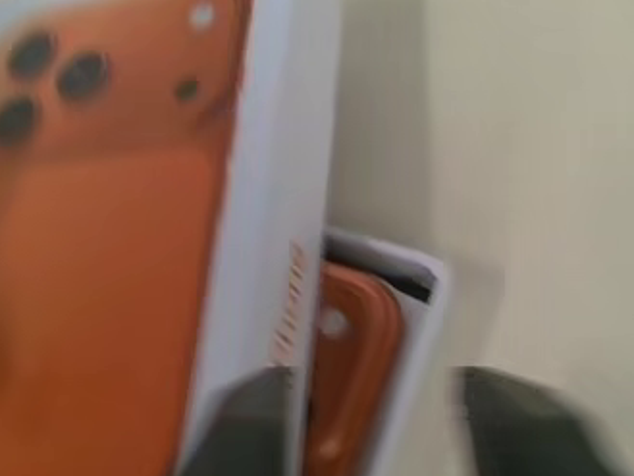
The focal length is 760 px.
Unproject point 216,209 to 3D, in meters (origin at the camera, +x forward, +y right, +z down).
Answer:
(0.141, -0.018, -0.005)

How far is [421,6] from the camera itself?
191mm

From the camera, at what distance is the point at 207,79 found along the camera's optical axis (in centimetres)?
15.6

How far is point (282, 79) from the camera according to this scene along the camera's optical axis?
0.150 m

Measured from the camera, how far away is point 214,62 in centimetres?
15.7

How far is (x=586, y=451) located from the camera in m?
0.075

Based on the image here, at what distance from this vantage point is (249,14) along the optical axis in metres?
0.160

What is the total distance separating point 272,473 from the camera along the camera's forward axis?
7.4cm

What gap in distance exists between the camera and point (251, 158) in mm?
143

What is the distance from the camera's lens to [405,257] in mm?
162
